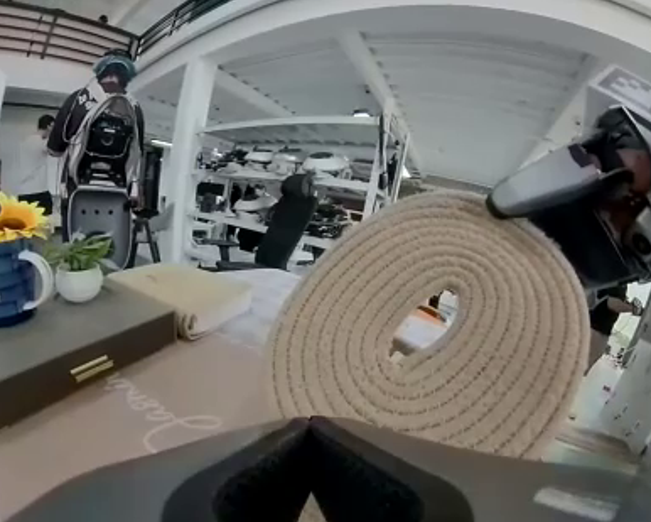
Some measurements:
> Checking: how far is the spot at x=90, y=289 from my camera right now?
The spot at x=90, y=289 appears at a camera distance of 0.239 meters.
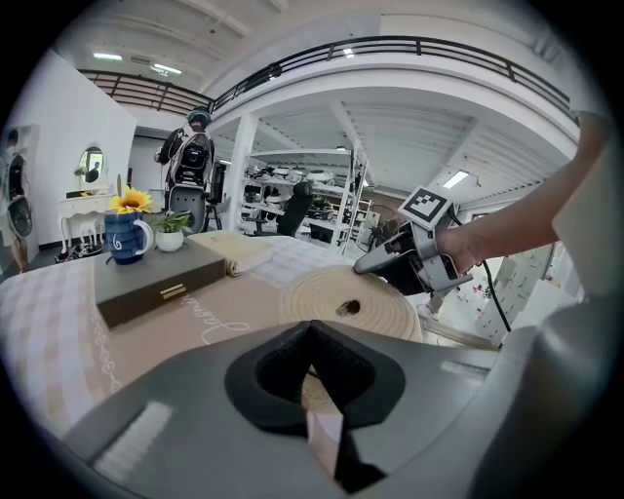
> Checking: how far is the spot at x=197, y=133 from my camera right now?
The spot at x=197, y=133 appears at a camera distance of 0.782 meters.
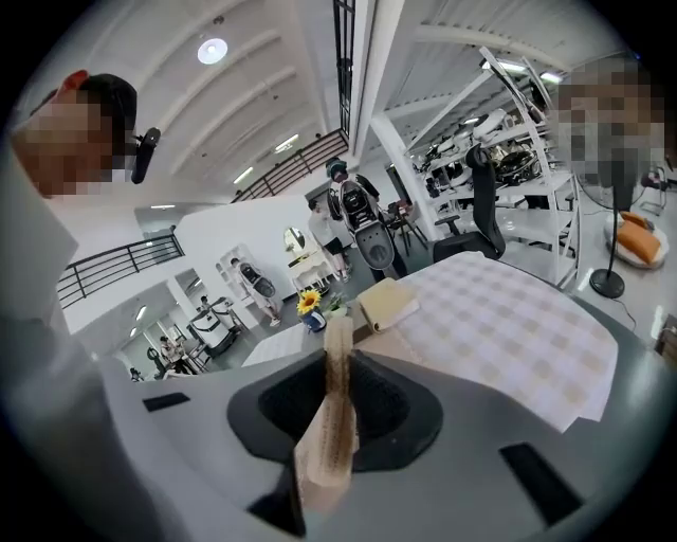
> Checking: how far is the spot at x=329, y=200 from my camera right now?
The spot at x=329, y=200 appears at a camera distance of 1.530 meters.
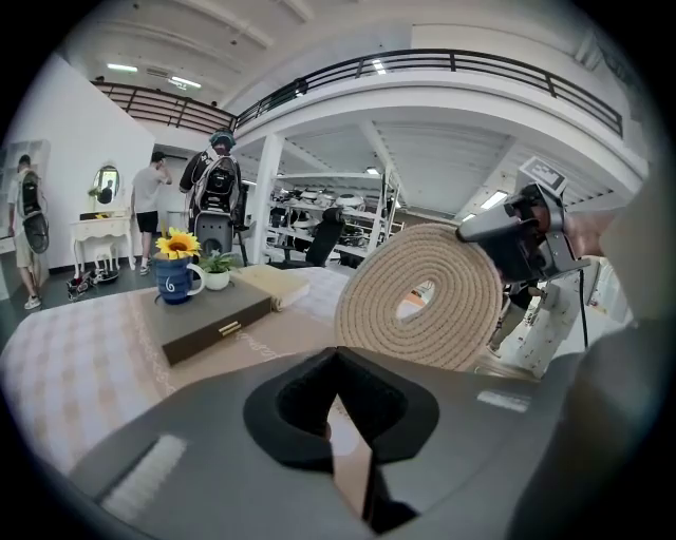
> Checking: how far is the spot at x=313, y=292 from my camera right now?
The spot at x=313, y=292 appears at a camera distance of 0.522 meters.
